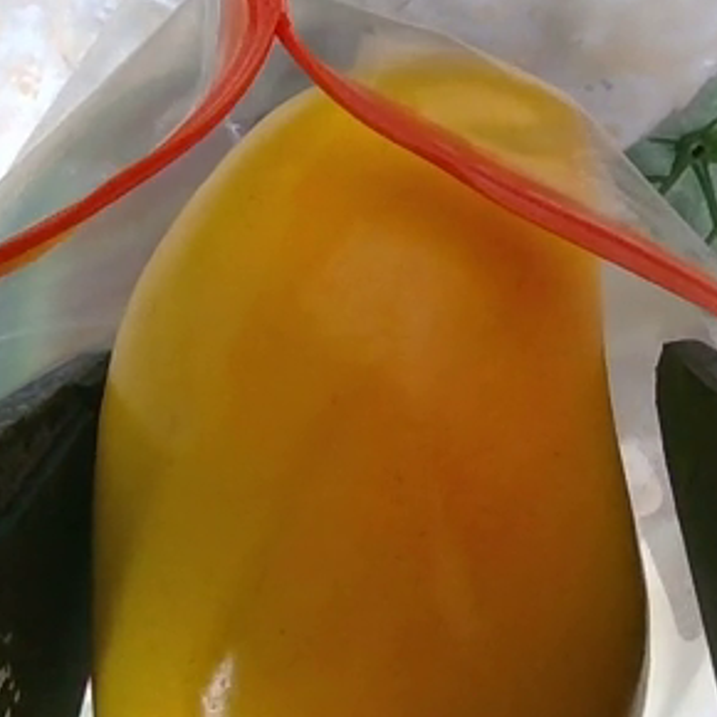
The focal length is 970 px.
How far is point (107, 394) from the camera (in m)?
0.121
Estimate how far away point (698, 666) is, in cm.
28.0
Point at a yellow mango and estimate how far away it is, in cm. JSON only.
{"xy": [369, 599], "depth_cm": 9.6}
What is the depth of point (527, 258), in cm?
11.5
